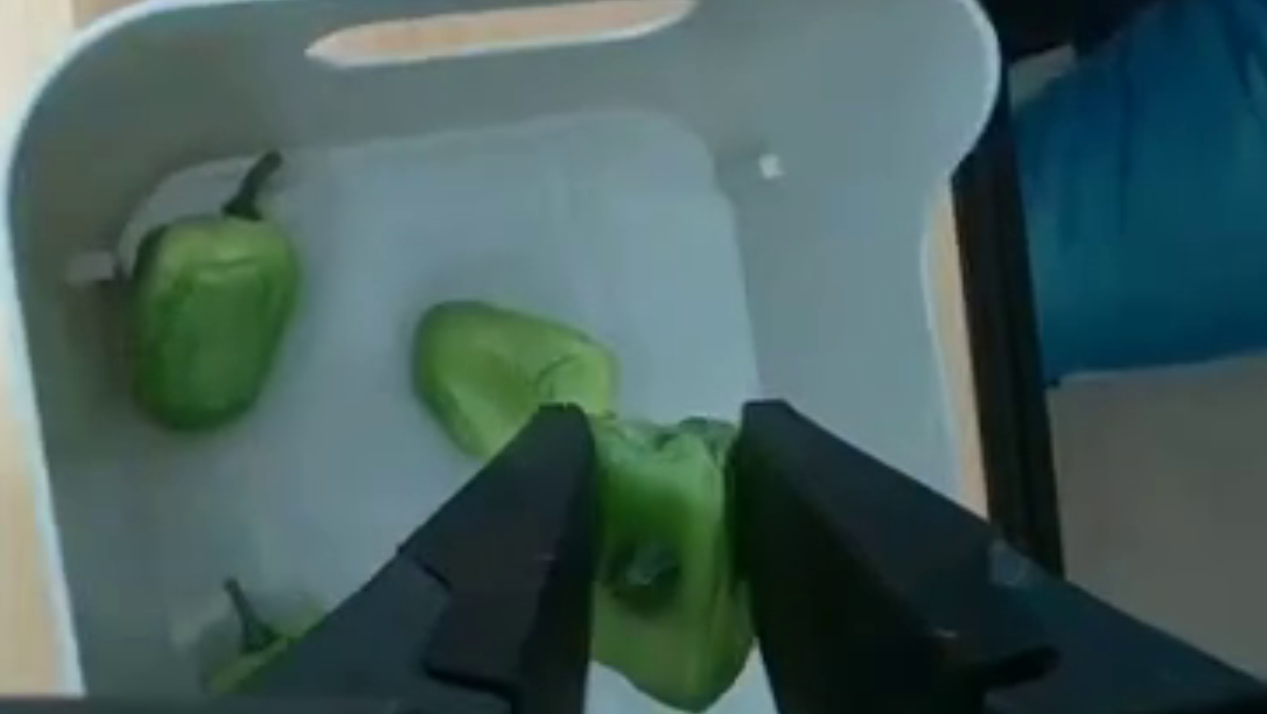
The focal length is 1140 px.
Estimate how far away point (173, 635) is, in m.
0.197
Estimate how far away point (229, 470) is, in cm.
20.3
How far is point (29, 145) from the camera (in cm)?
12.7
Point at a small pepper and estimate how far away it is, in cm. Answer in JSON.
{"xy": [208, 313], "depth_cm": 18.5}
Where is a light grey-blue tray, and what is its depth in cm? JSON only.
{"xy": [841, 103], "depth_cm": 19.0}
